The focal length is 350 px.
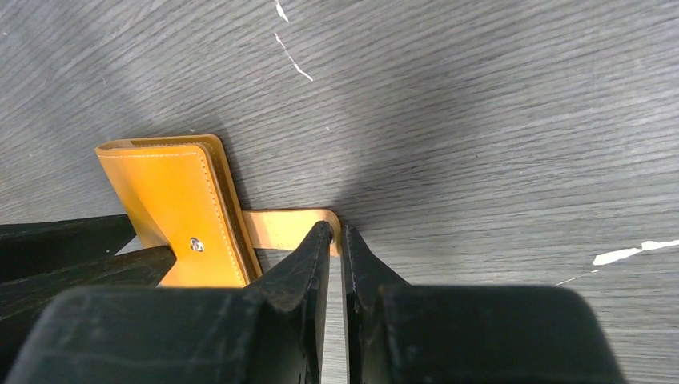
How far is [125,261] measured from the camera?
16.6cm

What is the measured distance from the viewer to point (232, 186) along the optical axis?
164 millimetres

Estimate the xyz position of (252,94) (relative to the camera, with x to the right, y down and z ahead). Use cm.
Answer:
(-3.6, -4.0, 14.1)

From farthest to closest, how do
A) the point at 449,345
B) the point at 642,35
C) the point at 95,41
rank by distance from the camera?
the point at 95,41 → the point at 642,35 → the point at 449,345

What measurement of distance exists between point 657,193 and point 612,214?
0.013 m

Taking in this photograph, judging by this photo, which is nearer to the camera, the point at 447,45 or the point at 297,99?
the point at 447,45

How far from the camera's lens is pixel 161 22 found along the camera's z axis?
0.466ft

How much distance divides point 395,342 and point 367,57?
0.343 feet

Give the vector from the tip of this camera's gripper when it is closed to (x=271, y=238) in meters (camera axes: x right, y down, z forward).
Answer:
(-0.032, 0.006, 0.024)

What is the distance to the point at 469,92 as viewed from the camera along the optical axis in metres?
0.111

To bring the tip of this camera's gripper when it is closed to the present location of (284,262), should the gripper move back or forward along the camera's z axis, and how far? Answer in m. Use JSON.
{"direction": "back", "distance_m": 0.051}

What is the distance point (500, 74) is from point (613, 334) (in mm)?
108

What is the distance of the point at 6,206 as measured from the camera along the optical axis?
0.271 metres

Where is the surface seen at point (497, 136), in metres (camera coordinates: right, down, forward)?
(0.051, -0.019, 0.114)

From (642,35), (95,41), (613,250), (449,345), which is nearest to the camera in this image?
(449,345)

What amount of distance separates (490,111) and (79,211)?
10.28 inches

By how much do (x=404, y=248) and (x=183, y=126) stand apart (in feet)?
0.383

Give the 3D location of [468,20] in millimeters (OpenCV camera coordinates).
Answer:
(38, -51, 102)

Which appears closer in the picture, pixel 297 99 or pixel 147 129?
pixel 297 99

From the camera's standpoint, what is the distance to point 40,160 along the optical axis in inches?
8.76

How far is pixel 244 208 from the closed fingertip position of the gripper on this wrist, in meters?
0.052

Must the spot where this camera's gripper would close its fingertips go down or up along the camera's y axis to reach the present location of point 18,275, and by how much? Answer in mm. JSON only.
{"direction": "down", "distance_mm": 23}

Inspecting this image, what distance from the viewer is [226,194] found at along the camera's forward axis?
0.519ft

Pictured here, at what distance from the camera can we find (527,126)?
0.109 m

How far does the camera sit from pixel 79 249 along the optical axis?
0.180m

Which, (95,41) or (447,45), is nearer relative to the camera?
(447,45)

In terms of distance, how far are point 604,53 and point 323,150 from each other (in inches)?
3.73
